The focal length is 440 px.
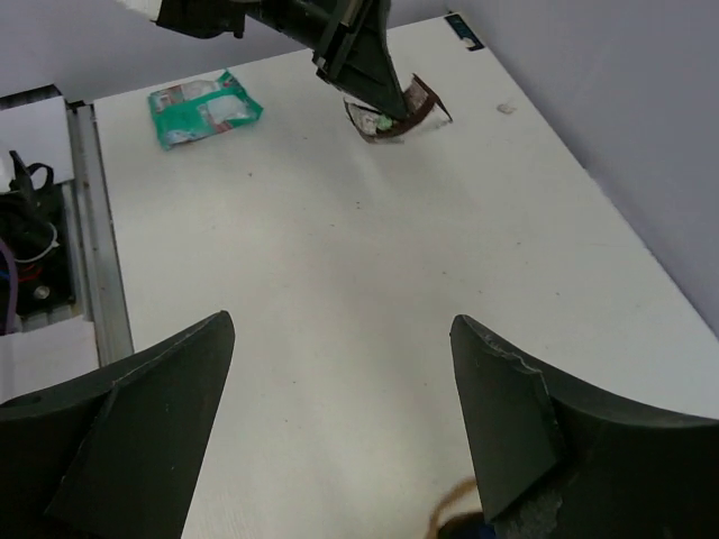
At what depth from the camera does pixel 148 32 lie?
72.4 cm

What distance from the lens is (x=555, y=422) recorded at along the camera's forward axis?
0.074m

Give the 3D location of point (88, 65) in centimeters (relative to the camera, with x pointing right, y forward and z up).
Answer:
(-45.9, 73.4, 35.6)

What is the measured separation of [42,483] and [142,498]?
1.29 inches

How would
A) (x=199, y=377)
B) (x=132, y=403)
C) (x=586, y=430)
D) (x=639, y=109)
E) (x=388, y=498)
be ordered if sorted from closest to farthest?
(x=586, y=430) < (x=132, y=403) < (x=199, y=377) < (x=388, y=498) < (x=639, y=109)

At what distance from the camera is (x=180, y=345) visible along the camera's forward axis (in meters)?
0.112

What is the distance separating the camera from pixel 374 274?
1.962 feet

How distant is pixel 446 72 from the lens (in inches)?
30.90

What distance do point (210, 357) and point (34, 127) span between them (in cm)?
79.8

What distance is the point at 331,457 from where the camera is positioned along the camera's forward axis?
0.492 metres

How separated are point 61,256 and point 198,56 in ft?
1.426

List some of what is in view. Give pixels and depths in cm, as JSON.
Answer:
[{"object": "metal rail", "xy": [99, 247], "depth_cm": 61.7}, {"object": "green-white bag", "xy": [203, 106], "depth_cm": 70.8}]

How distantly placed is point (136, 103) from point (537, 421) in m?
0.841

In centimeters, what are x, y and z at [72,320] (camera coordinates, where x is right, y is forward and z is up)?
(-37.0, 56.0, -5.7)

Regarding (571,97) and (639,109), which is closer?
(639,109)

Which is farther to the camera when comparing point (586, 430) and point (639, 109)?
point (639, 109)

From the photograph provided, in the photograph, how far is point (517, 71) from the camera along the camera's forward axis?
772 millimetres

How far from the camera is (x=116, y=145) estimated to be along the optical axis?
0.697 metres
